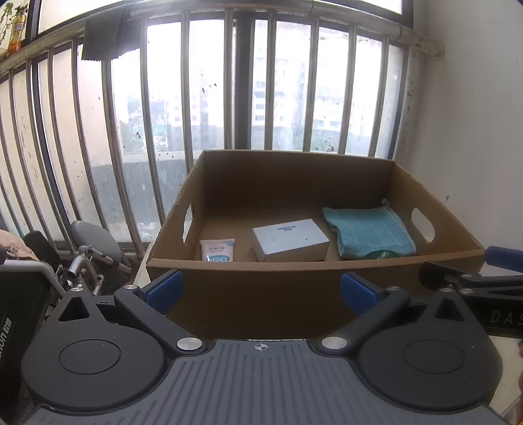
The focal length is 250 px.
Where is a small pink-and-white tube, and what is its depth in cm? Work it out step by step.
Position in the image: (216, 250)
Opposite edges: (201, 250), (233, 250)
Span in pixels = 233 − 201 = 32 px
Actual span ≈ 4.7 cm
Depth = focal length × actual span / span in pixels = 250 × 4.7 / 32 = 36.7 cm
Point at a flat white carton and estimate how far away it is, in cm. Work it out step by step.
Position in the image: (289, 239)
Opposite edges: (252, 241), (329, 239)
Span in pixels = √((329 − 252)² + (241 − 239)²) = 77 px
Actual span ≈ 10.8 cm
Depth = focal length × actual span / span in pixels = 250 × 10.8 / 77 = 35.1 cm
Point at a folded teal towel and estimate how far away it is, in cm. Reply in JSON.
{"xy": [369, 234], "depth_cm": 38.5}
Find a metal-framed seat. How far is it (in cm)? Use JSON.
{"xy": [88, 258], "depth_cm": 48.5}
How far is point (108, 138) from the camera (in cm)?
61.5
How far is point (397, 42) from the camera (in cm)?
54.4
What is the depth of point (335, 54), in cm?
58.1
